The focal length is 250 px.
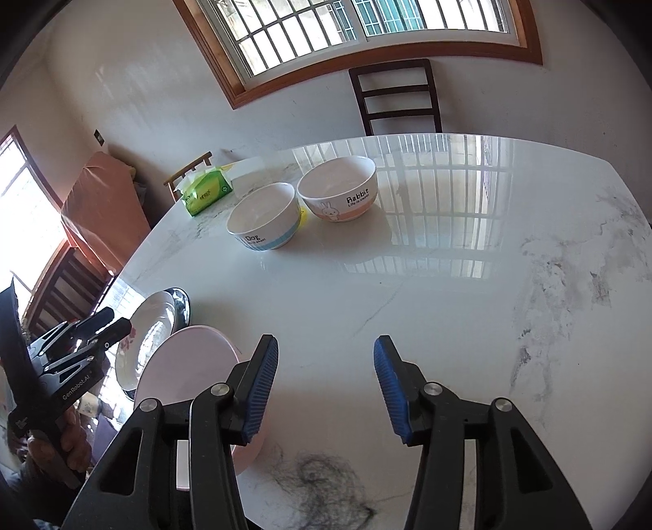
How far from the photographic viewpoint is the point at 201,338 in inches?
8.20

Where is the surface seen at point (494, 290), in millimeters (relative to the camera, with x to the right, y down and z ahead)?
(171, 14, 211)

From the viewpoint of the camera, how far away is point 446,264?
25.1 cm

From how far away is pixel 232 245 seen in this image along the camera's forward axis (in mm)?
421

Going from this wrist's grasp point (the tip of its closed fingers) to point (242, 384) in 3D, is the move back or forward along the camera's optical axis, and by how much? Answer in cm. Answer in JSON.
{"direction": "back", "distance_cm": 4.8}

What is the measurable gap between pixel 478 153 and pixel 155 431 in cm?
53.1

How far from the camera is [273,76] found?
0.97 metres

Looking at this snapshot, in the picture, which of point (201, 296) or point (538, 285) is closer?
point (538, 285)

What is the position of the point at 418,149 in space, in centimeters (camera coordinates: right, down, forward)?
(18.3, -25.1, 42.3)

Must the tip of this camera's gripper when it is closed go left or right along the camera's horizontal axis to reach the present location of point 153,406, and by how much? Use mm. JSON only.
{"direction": "left", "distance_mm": 60}

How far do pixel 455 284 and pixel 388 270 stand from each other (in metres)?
0.08

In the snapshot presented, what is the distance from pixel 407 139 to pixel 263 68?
1161mm

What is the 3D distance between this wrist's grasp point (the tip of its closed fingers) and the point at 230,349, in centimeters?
10.3

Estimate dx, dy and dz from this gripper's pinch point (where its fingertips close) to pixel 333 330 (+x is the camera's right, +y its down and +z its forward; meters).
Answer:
(0.007, 0.018, 0.123)

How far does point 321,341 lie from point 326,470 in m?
0.13

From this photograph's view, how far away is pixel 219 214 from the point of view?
0.53 meters

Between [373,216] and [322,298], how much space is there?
0.465 feet

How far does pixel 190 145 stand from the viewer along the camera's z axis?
1.39 metres

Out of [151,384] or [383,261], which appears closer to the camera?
[151,384]

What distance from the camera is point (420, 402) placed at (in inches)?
2.87

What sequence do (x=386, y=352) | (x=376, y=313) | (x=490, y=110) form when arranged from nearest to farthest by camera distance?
(x=386, y=352) → (x=376, y=313) → (x=490, y=110)

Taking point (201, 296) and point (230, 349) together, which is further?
point (201, 296)

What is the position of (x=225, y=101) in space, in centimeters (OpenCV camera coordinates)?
(-55.8, -97.9, 106.5)

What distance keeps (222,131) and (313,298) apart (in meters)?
1.45

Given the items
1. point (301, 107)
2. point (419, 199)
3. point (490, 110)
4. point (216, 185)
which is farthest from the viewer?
point (301, 107)

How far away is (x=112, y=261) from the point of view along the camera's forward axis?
169.4cm

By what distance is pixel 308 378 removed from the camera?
227mm
